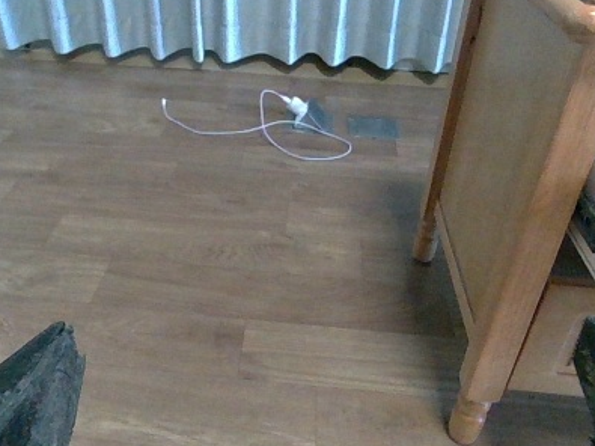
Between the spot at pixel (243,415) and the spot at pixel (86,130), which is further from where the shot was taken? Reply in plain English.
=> Between the spot at pixel (86,130) and the spot at pixel (243,415), the one lying at greater depth is the spot at pixel (86,130).
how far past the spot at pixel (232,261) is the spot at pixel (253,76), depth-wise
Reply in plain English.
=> The spot at pixel (253,76) is farther from the camera than the spot at pixel (232,261) by 0.67 m.
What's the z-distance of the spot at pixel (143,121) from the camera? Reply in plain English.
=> The depth of the spot at pixel (143,121) is 1.37 m.
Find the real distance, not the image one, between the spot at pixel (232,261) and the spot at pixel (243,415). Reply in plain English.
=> Taking depth into account, the spot at pixel (232,261) and the spot at pixel (243,415) are 0.31 m apart.
